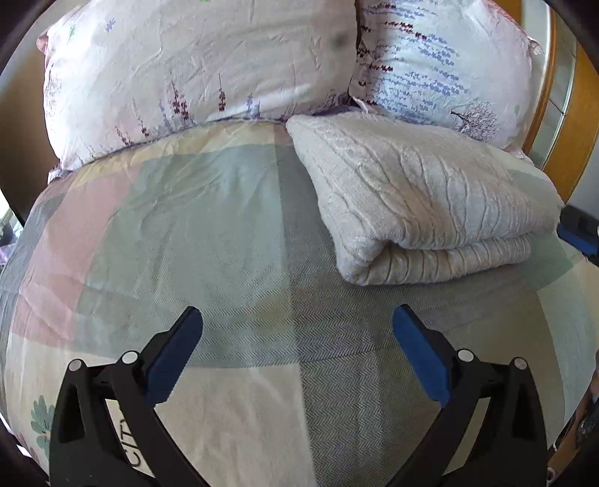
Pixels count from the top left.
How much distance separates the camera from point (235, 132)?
Close to 24.2 centimeters.

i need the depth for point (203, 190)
Its depth is about 17.6 centimeters.

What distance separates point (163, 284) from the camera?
I'd say 12.2 centimeters.

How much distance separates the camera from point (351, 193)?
About 11.1 centimeters from the camera.

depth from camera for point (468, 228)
Its depth is about 11.6 centimeters.

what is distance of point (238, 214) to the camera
Roughly 16.1 centimeters.

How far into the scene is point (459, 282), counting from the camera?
13.5 centimeters.

